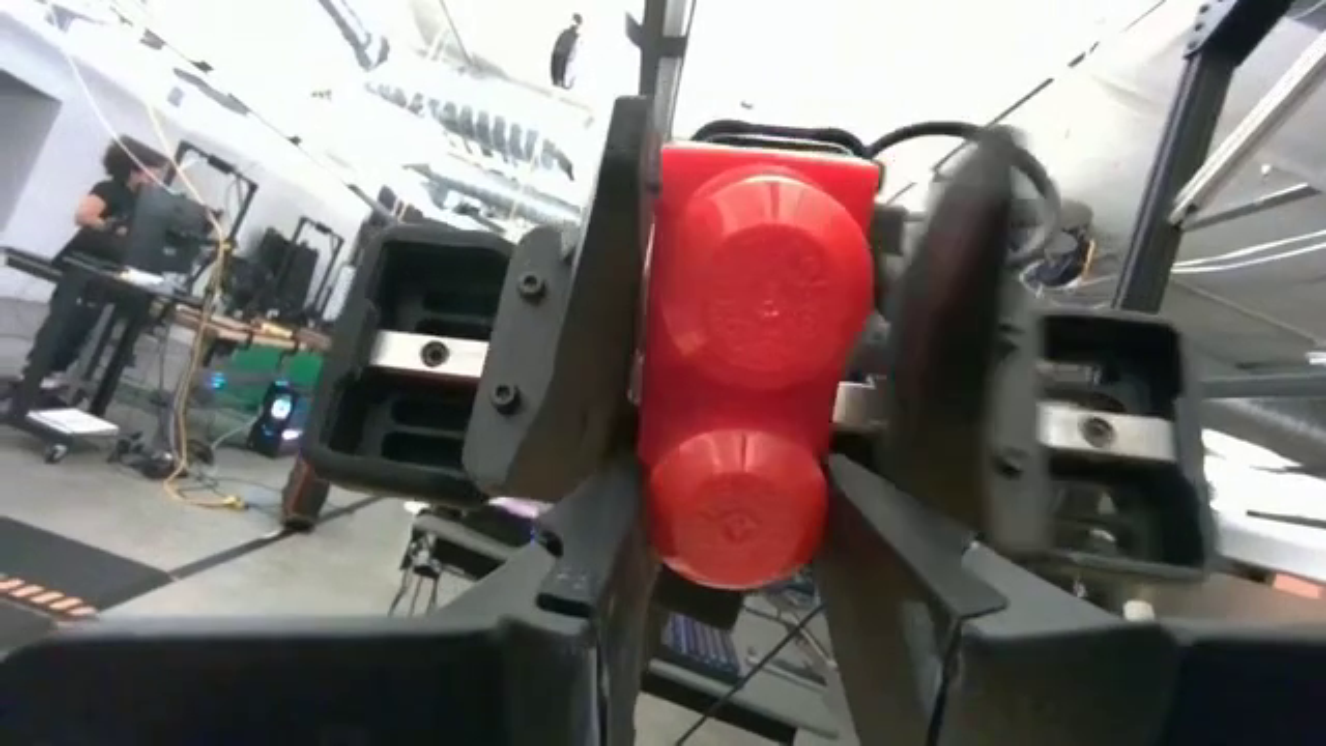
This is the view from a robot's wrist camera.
<question>I'm wondering whether the red block is less wide than 2 in. Yes or no?</question>
<answer>yes</answer>
<question>I want to know how far the red block is from the camera. Give it in inches. Use a full sentence.</question>
<answer>The distance between the lens and the red block is 3.6 in.</answer>
<question>What length does the red block have in inches? Use a full sentence.</question>
<answer>At full length, the red block measures close to 2.4 in.</answer>
